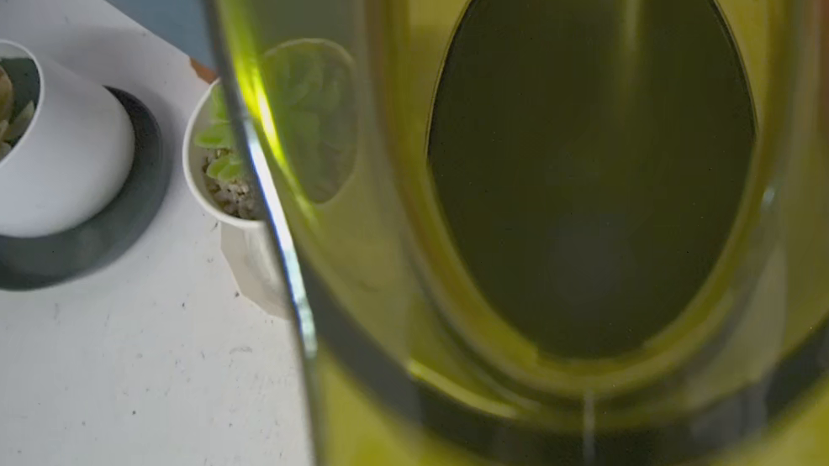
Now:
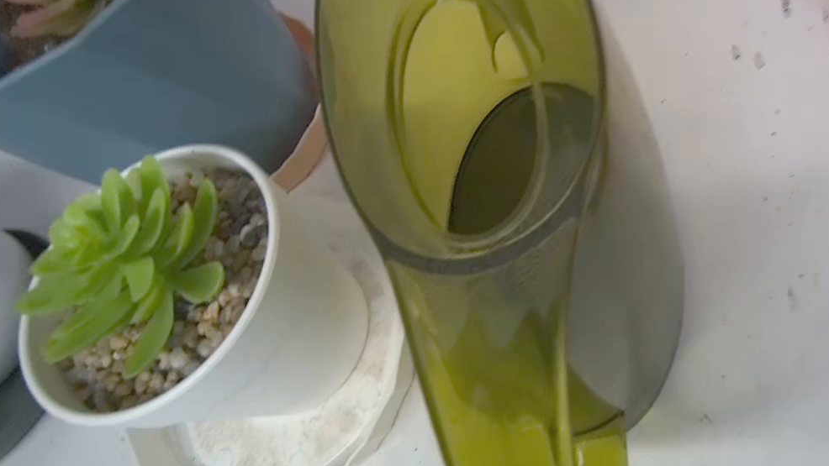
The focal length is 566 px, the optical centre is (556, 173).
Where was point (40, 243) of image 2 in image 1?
[132, 100]
